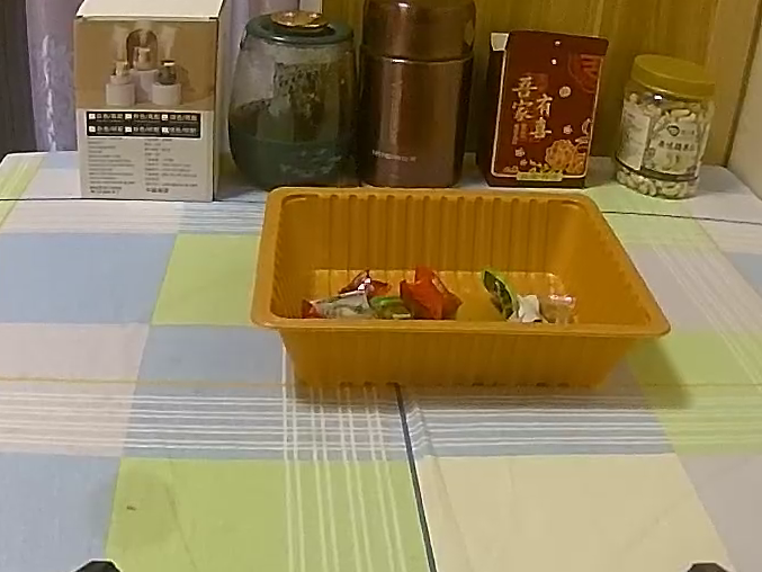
How much distance separates the camera from the orange plastic tray? Answer: The depth is 0.683 meters.
Set the gripper width for the orange plastic tray: how wide is it? Answer: It measures about 0.273 meters.
How long would a straight line from the white box at (148, 52) to the brown canister at (417, 32) be? Answer: The distance is about 0.248 meters.
Please tell me the depth of the brown canister as seen from the camera. Answer: The camera is 0.746 meters from the brown canister.
